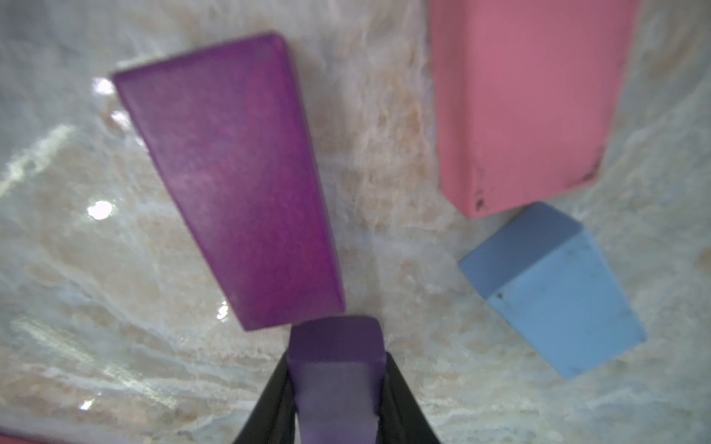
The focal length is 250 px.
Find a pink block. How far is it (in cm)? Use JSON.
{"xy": [529, 59], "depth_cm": 4.4}
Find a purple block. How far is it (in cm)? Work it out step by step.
Location: (337, 347)
Opposite edges: (291, 380), (382, 380)
Apparent span = 382 - 291 = 91 px
Actual span: about 2.8 cm
Distance = focal length * actual span / apparent span = 250 * 2.8 / 91 = 7.7 cm
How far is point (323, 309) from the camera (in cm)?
6.6
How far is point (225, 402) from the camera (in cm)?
10.8
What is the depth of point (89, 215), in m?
0.065
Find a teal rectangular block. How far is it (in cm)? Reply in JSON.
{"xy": [539, 272], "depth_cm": 6.5}
